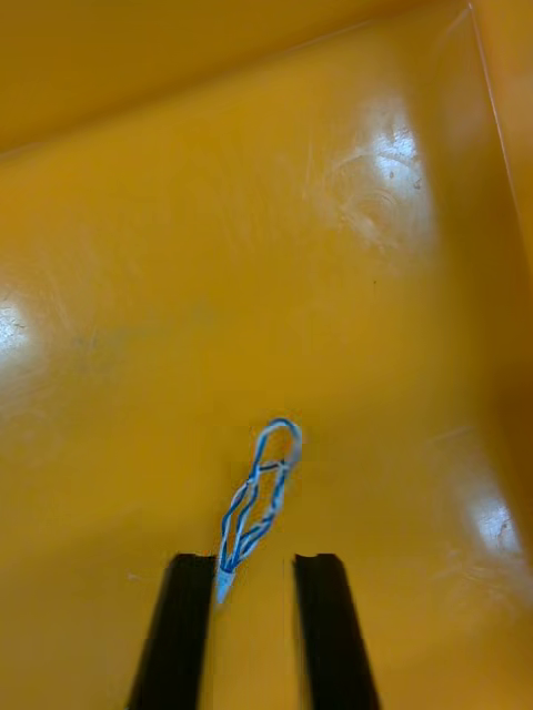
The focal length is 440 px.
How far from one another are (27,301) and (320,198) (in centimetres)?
9.9

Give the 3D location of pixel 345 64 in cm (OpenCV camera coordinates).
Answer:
(2.7, -9.0, 13.4)

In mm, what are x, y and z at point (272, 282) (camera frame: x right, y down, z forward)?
(5, -23, 142)

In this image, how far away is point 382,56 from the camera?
13.4 cm

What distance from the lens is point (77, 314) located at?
0.139m

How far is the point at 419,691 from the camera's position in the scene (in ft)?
0.562

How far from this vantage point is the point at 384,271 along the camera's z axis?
0.474 ft

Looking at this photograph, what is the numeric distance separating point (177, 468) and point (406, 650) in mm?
116

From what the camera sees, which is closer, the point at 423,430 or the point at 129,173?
the point at 129,173

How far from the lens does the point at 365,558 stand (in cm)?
16.0

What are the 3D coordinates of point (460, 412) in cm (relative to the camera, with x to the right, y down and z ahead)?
(7.2, 2.0, 15.4)

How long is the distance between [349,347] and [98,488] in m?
0.098

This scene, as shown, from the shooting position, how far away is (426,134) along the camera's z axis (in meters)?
0.139

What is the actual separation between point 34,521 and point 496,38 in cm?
21.7

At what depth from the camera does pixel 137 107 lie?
0.131 metres

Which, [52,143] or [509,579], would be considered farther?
[509,579]

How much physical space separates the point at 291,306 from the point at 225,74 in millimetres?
73

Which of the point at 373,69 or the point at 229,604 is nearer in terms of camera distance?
the point at 373,69

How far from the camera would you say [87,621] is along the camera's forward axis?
15.6cm

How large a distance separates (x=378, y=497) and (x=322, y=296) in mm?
75

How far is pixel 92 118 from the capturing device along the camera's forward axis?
0.131 metres
